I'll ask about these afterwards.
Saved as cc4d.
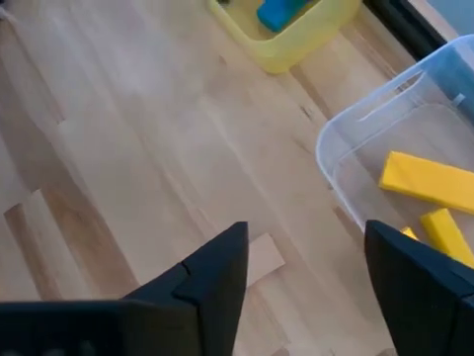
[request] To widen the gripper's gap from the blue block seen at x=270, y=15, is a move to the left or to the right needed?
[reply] right
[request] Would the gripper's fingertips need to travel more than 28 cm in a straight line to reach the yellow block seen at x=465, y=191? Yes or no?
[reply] no
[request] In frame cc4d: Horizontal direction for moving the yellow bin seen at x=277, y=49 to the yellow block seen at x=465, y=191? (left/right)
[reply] right
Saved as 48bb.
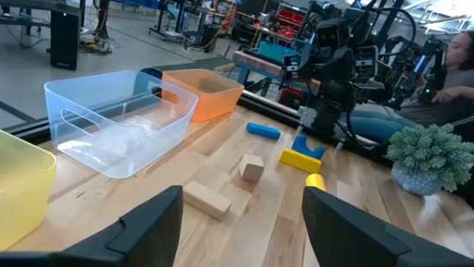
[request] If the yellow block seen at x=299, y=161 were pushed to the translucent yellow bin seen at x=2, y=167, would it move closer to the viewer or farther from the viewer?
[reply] closer
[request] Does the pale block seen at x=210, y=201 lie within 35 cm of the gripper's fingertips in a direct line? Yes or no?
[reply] yes
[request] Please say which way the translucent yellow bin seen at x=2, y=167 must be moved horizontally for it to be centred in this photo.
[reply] right
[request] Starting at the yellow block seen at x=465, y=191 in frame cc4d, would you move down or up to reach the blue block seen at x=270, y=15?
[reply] up
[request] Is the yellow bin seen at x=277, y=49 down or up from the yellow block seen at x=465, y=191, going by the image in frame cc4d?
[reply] up
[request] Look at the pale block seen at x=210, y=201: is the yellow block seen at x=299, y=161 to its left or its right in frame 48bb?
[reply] right
